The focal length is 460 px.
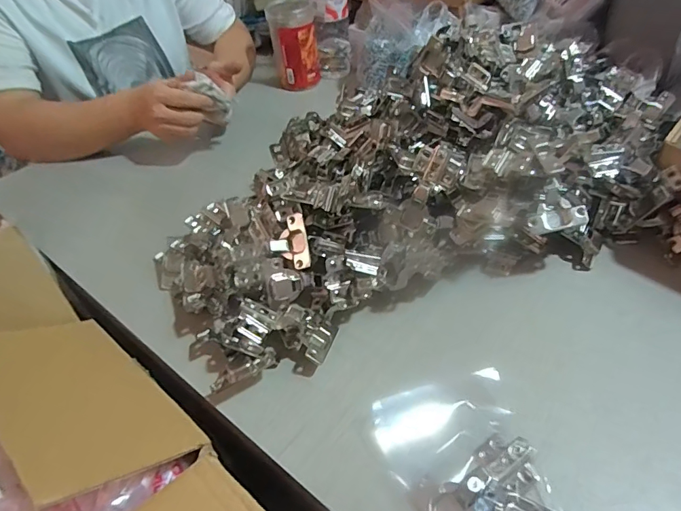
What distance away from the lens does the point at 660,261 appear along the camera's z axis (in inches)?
19.36

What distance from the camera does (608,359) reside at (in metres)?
0.425

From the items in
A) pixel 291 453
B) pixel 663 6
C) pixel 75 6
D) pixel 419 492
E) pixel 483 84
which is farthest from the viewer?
pixel 75 6

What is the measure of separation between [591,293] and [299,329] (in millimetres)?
316

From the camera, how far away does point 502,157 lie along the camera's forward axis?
0.478 metres

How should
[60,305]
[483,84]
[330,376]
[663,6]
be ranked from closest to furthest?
[330,376] < [60,305] < [483,84] < [663,6]

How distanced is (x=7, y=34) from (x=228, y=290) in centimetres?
59.7

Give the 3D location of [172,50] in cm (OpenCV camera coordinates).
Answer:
(-31.2, -38.4, 92.1)

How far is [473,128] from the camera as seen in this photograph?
54.5 cm

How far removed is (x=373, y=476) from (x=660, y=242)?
0.421 metres

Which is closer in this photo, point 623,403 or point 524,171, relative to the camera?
point 623,403

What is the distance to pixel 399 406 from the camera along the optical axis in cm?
38.9

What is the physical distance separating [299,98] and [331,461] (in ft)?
2.195

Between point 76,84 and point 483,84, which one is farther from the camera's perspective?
point 76,84

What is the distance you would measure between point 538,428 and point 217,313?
0.320 meters

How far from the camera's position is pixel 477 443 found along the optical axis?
1.209ft

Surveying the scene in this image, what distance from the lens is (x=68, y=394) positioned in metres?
0.532

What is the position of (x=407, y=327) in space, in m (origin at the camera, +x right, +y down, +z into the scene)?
(0.071, 0.075, 0.474)

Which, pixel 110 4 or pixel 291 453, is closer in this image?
pixel 291 453

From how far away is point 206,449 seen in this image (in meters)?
0.385

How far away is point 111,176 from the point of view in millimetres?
738

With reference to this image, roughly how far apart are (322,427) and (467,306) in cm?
19.7

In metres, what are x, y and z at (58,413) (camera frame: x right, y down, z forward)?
(-0.303, 0.172, 0.528)
